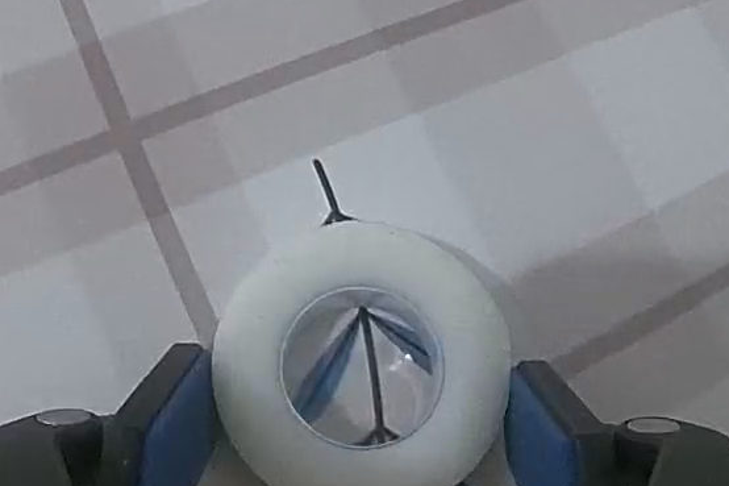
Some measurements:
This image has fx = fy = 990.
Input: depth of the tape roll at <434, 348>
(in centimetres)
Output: It's roughly 14.9 cm from the lens.
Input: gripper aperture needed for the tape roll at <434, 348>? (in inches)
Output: I'd say 1.8 in.
